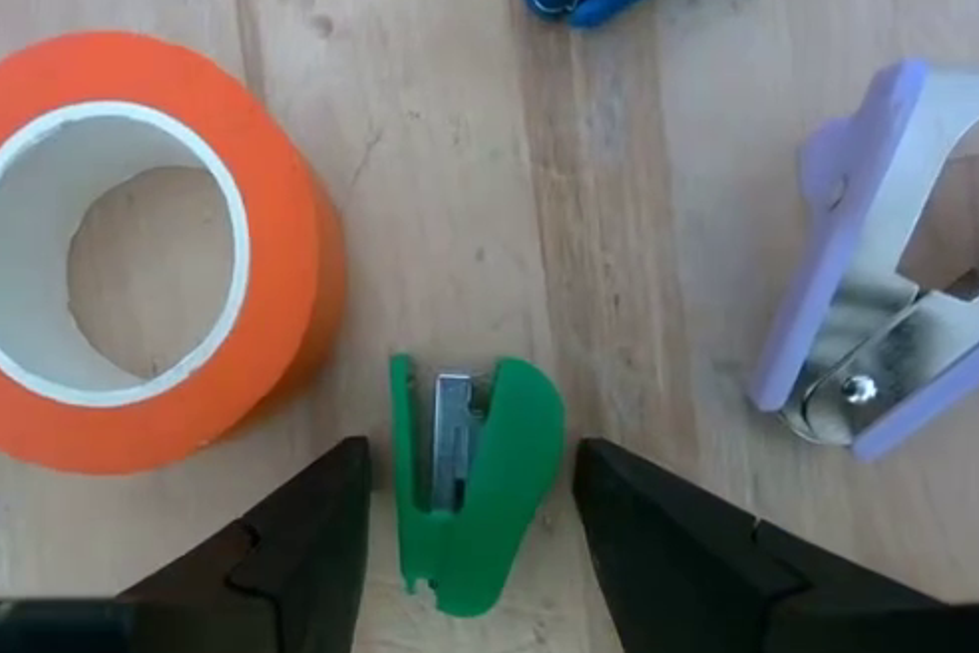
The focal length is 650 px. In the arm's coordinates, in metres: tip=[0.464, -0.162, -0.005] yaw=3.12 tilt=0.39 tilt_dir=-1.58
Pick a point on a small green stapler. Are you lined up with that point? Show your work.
Small green stapler: pixel (464, 476)
Going straight down, the gripper lands at: (472, 458)
Error right in the picture ≈ -0.002 m
Error up in the picture ≈ -0.002 m
Picture right, in the arm's axes = (cos(yaw), sin(yaw)) = (cos(3.12), sin(3.12)) = (-1.000, 0.022)
Picture up, in the arm's axes = (-sin(yaw), cos(yaw)) = (-0.022, -1.000)
Move = error right × picture right + error up × picture up = -0.002 × (-1.000, 0.022) + (-0.002) × (-0.022, -1.000) = (0.002, 0.002) m
Goal = tip + move = (0.464, -0.162) + (0.002, 0.002) = (0.466, -0.160) m
Distance to move = √(0.002² + 0.002²) = 0.003 m
Lined up (within 0.02 m)? 0.003 < 0.02, so yes
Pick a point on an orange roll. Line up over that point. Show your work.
Orange roll: pixel (112, 251)
Going straight down, the gripper lands at: (472, 458)
Error right in the picture ≈ -0.060 m
Error up in the picture ≈ 0.035 m
Picture right, in the arm's axes = (cos(yaw), sin(yaw)) = (cos(3.12), sin(3.12)) = (-1.000, 0.022)
Picture up, in the arm's axes = (-sin(yaw), cos(yaw)) = (-0.022, -1.000)
Move = error right × picture right + error up × picture up = -0.060 × (-1.000, 0.022) + 0.035 × (-0.022, -1.000) = (0.059, -0.036) m
Goal = tip + move = (0.464, -0.162) + (0.059, -0.036) = (0.523, -0.198) m
Distance to move = √(0.059² + (-0.036)²) = 0.069 m
Lined up already (within 0.02 m)? 0.069 ≥ 0.02, so no
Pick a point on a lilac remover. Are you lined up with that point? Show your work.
Lilac remover: pixel (848, 225)
Going straight down, the gripper lands at: (472, 458)
Error right in the picture ≈ 0.052 m
Error up in the picture ≈ 0.035 m
Picture right, in the arm's axes = (cos(yaw), sin(yaw)) = (cos(3.12), sin(3.12)) = (-1.000, 0.022)
Picture up, in the arm's axes = (-sin(yaw), cos(yaw)) = (-0.022, -1.000)
Move = error right × picture right + error up × picture up = 0.052 × (-1.000, 0.022) + 0.035 × (-0.022, -1.000) = (-0.053, -0.034) m
Goal = tip + move = (0.464, -0.162) + (-0.053, -0.034) = (0.411, -0.196) m
Distance to move = √((-0.053)² + (-0.034)²) = 0.063 m
Lined up (within 0.02 m)? 0.063 ≥ 0.02, so no
